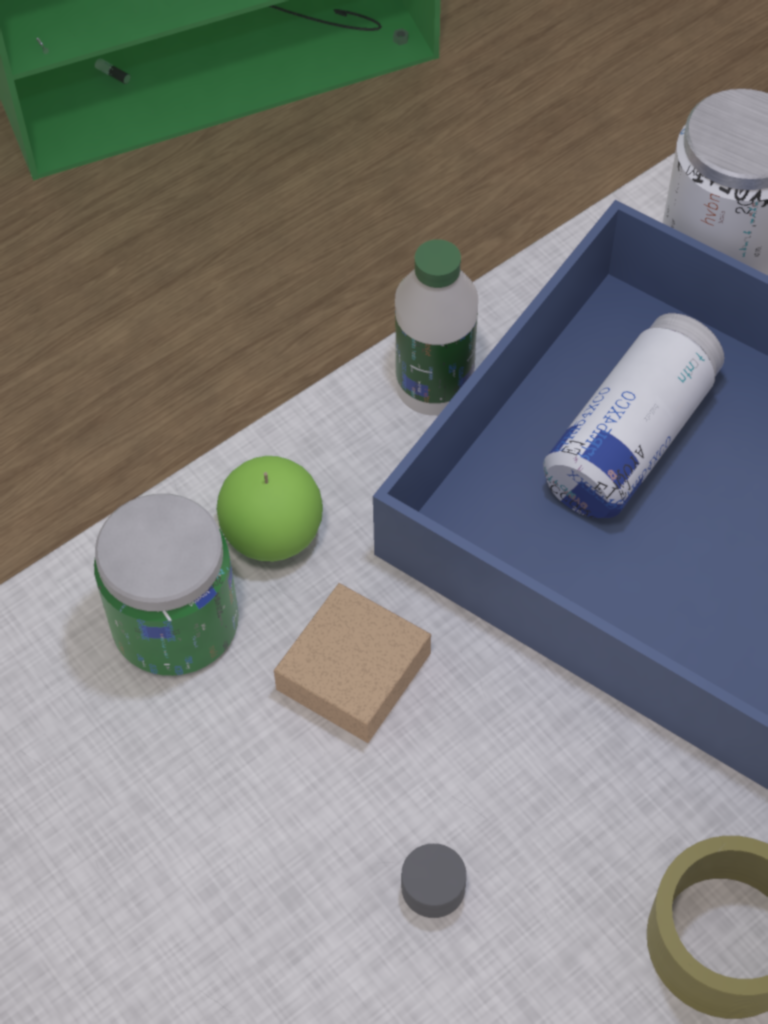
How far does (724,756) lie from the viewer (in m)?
1.12

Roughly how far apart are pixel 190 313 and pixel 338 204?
0.25 metres

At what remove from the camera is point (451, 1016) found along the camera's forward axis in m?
1.05

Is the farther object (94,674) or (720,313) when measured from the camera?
(720,313)

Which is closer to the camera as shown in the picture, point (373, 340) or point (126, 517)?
point (126, 517)

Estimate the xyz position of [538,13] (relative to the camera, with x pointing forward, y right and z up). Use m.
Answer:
(2.451, 0.211, 0.680)

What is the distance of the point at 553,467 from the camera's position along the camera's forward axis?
1.19 meters

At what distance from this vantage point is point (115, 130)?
2.33 meters

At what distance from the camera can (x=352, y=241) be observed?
7.362 feet

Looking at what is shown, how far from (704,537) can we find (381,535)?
8.64 inches

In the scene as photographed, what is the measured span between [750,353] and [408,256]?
3.250ft

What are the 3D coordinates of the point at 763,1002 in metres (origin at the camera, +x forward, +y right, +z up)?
(1.021, 0.216, -0.279)

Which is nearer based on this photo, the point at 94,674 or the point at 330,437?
the point at 94,674

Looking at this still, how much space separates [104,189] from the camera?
7.522ft

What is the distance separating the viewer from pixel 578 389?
1275 millimetres

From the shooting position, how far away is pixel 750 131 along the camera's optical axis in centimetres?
122.0

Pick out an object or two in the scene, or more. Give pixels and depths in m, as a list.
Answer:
- bottle (434,329): 1.184 m
- box (353,662): 1.134 m

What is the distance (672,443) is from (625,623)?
0.484 feet
